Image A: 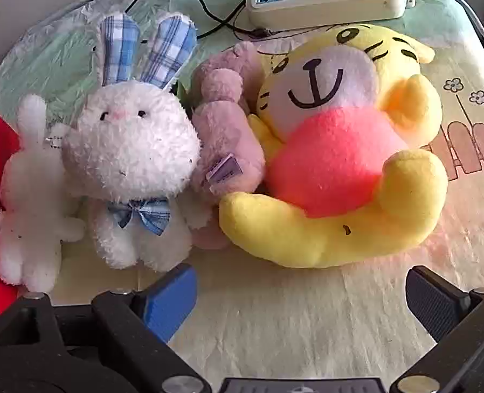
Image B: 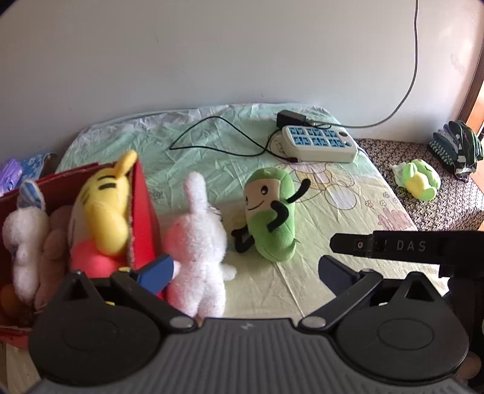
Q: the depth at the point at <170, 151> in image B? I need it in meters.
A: From where the picture was taken, the point at <170, 151> in image B is about 0.449 m away.
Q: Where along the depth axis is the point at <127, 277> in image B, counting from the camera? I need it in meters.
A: Along the camera's viewing axis, the point at <127, 277> in image B is 0.084 m out.
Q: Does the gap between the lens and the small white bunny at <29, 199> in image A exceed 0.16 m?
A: Yes.
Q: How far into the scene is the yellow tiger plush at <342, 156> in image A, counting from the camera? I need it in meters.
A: The yellow tiger plush at <342, 156> in image A has a depth from the camera of 0.211 m.
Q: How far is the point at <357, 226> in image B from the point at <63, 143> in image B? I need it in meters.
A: The point at <63, 143> in image B lies at a distance from the point at <357, 226> in image B of about 0.828 m.
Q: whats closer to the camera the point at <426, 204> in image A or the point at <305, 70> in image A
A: Between the point at <305, 70> in image A and the point at <426, 204> in image A, the nearer to the camera turns out to be the point at <426, 204> in image A.
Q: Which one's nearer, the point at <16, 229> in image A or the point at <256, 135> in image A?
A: Looking at the point at <16, 229> in image A and the point at <256, 135> in image A, the camera sits closer to the point at <256, 135> in image A.
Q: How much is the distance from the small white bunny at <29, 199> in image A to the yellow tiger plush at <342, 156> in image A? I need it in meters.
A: The straight-line distance between the small white bunny at <29, 199> in image A and the yellow tiger plush at <342, 156> in image A is 0.261 m.
